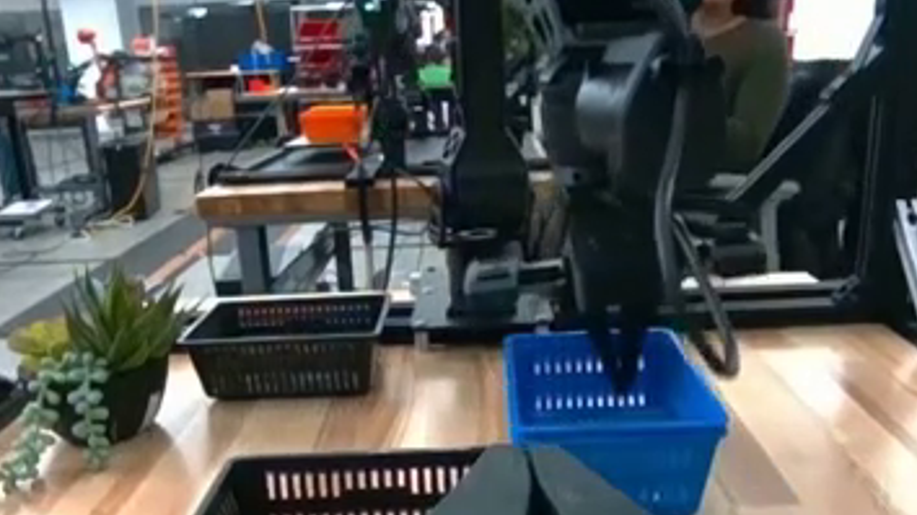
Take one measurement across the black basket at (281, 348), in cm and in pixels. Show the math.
True size: about 14.1 cm
Opposite edges: (187, 350), (374, 343)
Size in the image = sqrt((374 - 187)^2 + (350 - 343)^2) = 187 px
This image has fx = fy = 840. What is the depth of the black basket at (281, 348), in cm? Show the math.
Distance = focal length * true size / size in the image = 840 * 14.1 / 187 = 63.3 cm
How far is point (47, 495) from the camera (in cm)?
52.8
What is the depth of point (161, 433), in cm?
61.0
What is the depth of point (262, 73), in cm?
433.5
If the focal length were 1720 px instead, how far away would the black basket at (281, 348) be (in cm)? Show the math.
Distance = focal length * true size / size in the image = 1720 * 14.1 / 187 = 129.7 cm
